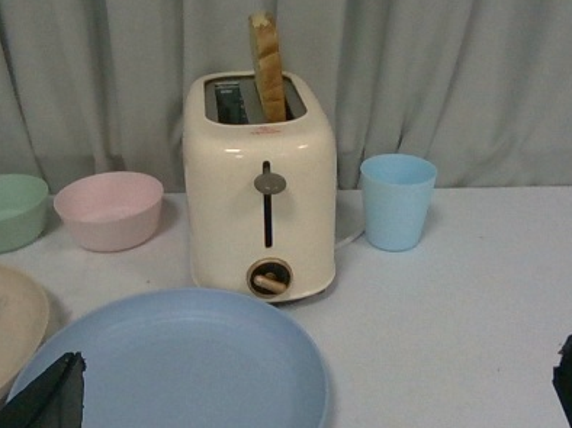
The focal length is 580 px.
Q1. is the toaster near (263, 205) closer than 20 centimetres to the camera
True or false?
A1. False

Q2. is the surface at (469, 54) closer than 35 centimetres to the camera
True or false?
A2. False

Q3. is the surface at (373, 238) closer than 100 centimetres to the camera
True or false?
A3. True

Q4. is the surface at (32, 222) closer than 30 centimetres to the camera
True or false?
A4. False

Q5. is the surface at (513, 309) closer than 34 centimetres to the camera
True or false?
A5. False

